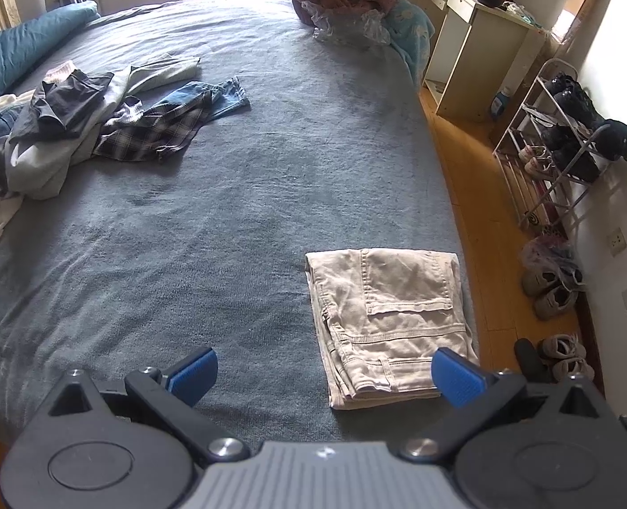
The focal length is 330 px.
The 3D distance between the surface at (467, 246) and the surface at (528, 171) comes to 397 mm.
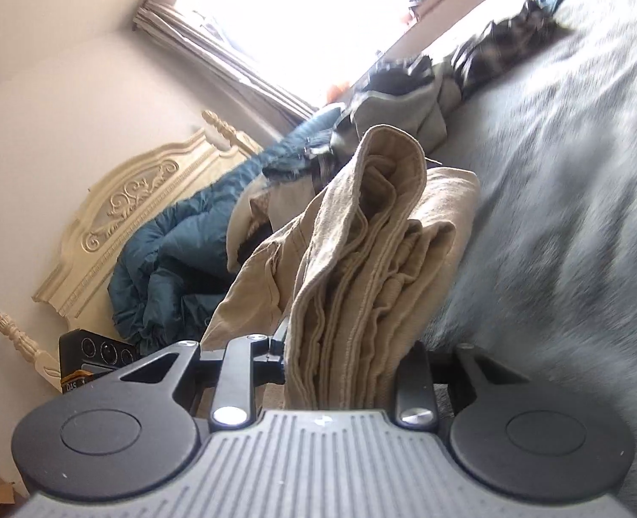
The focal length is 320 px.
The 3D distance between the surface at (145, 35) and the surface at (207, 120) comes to 1146 mm.
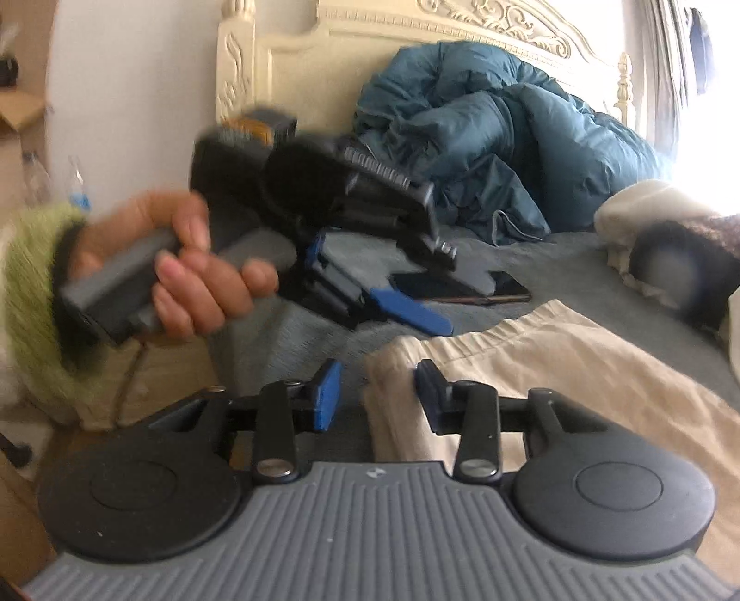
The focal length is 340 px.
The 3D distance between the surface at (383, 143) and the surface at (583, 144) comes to 394 mm.
